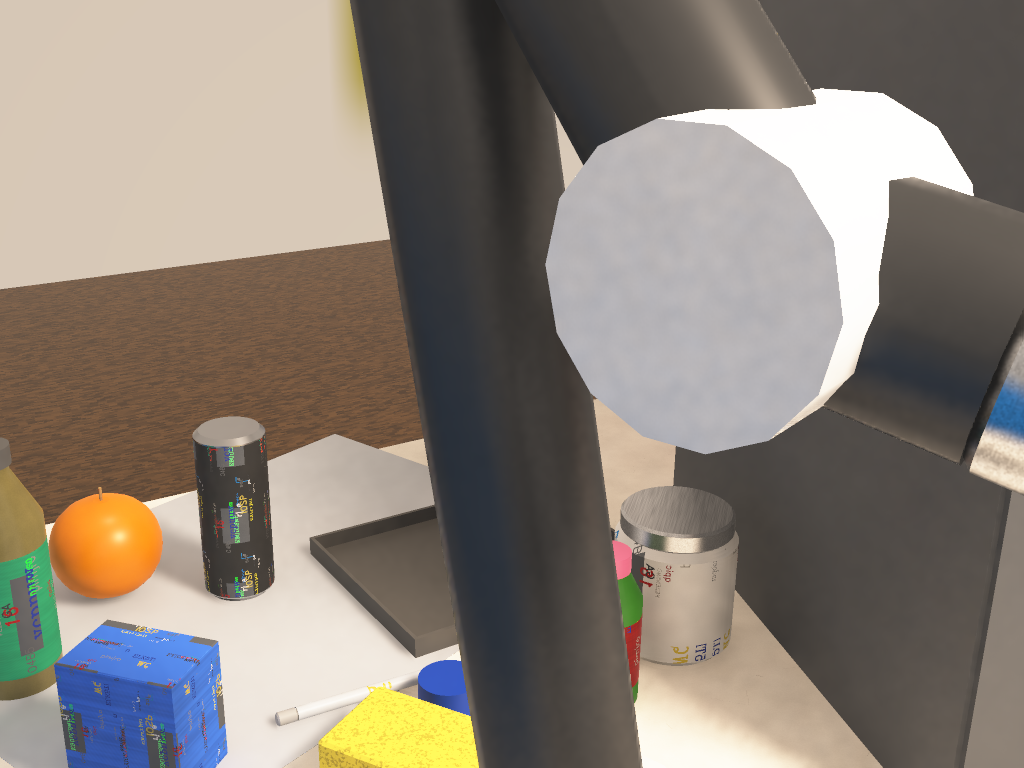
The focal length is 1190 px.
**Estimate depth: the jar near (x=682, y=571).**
~80.2 cm

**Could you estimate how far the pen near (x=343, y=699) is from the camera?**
~78.0 cm

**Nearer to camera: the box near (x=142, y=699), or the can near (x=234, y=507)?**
The box

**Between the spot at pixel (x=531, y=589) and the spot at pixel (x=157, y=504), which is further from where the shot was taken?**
The spot at pixel (x=157, y=504)

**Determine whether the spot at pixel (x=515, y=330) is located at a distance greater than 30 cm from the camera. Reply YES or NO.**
YES

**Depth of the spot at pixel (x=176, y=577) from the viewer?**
~94.2 cm

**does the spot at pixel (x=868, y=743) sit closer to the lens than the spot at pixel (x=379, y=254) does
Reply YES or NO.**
YES

